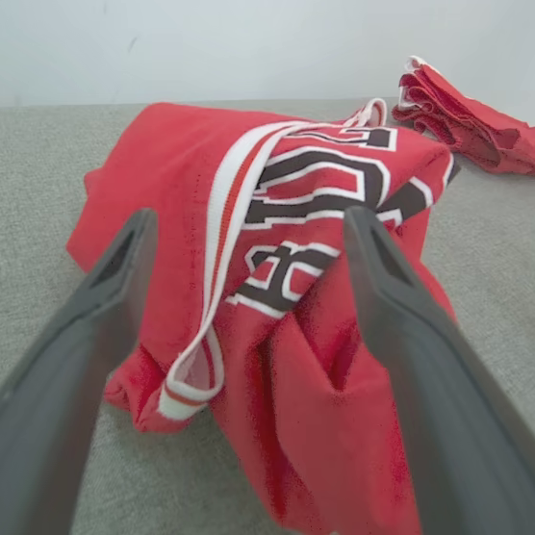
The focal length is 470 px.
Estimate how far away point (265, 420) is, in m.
0.14
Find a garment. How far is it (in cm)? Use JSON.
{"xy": [507, 145], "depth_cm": 36.9}
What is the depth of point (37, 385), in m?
0.07
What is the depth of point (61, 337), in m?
0.07
